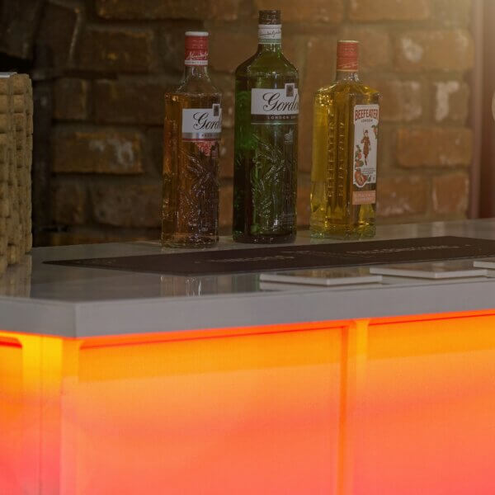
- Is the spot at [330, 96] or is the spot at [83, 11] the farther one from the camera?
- The spot at [83, 11].
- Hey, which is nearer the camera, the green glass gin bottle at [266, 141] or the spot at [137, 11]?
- The green glass gin bottle at [266, 141].
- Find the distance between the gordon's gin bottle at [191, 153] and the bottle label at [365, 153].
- 0.26 m.
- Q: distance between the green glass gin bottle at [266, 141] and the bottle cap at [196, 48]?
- 0.16 m.
